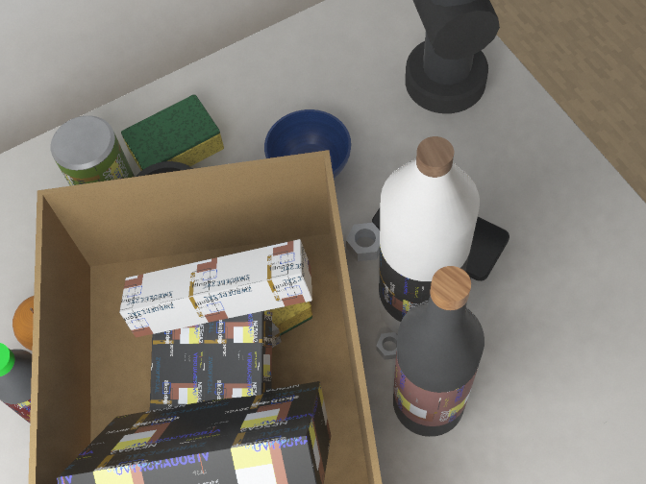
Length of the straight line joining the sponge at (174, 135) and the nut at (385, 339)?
35.9 cm
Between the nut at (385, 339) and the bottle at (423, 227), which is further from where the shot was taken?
the nut
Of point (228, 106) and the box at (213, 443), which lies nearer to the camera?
the box at (213, 443)
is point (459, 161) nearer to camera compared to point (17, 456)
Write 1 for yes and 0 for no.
0
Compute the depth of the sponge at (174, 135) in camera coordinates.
105.8 cm
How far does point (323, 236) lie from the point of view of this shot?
102.7 cm
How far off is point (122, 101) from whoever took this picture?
113.8 cm
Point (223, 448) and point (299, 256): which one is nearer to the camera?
point (223, 448)
